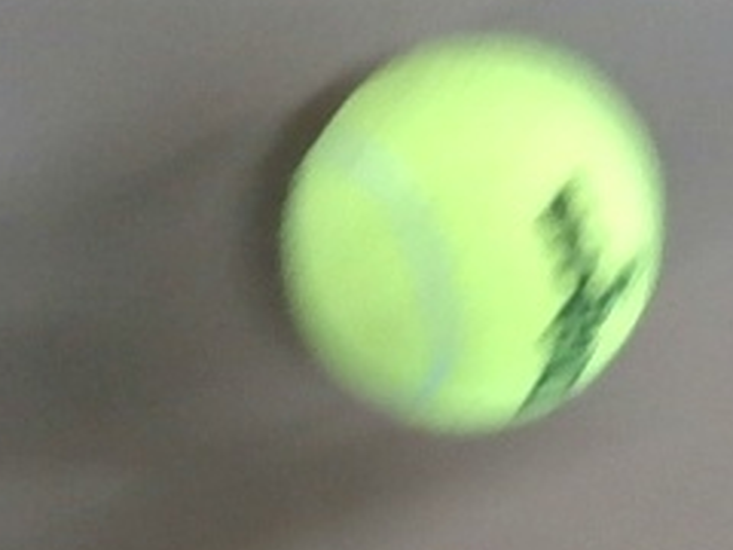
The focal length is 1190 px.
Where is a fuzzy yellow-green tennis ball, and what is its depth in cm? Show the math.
Position in the image: (474, 218)
Edge pixels: (326, 130), (628, 332)
Size in the image = √((628 − 326)² + (332 − 130)²) = 363 px
Real size ≈ 6.4 cm
Distance from the camera = focal length × real size ÷ size in the image = 1190 × 6.4 ÷ 363 = 21.0 cm
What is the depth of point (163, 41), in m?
0.239
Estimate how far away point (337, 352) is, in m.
0.218
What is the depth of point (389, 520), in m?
0.271
